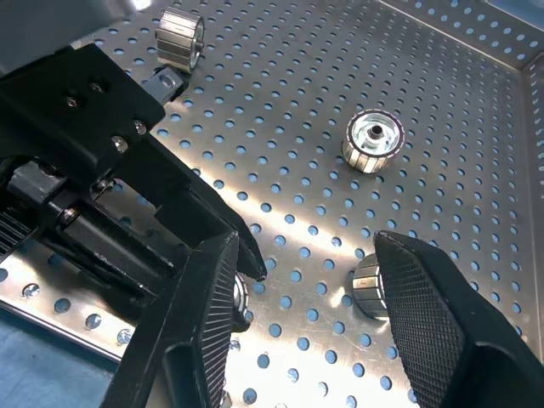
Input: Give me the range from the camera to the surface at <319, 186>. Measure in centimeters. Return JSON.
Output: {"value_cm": 25.1}
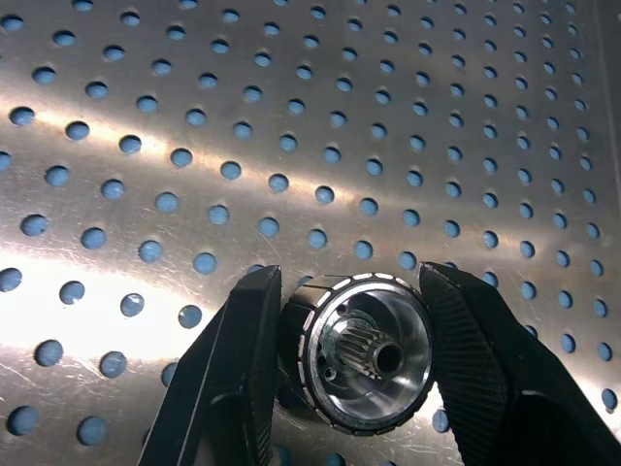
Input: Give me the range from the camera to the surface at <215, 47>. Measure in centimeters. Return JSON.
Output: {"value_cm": 15.4}
